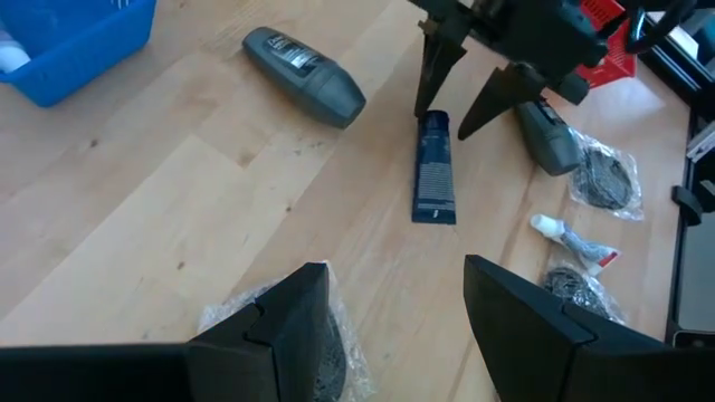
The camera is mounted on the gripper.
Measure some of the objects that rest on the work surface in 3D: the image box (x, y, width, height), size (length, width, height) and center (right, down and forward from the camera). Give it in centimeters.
dark gray bottle: [242, 27, 123, 101], [10.8, 4.0, 4.0], [-4.7, -9.9, 29.8] cm

